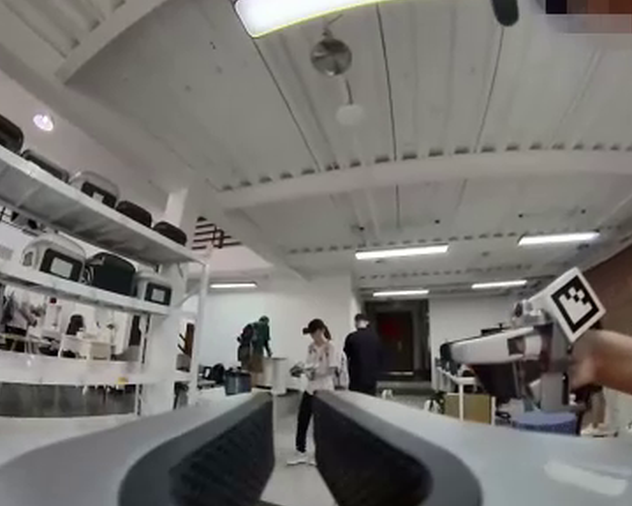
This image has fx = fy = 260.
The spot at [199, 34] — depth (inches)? approx. 48.3in
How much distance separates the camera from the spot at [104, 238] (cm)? approx. 147.7cm
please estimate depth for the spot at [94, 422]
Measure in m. approx. 1.196m
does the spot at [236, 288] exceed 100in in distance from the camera yes
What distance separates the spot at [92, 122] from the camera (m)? approx. 1.442m
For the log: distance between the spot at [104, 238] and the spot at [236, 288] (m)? approx. 4.311m
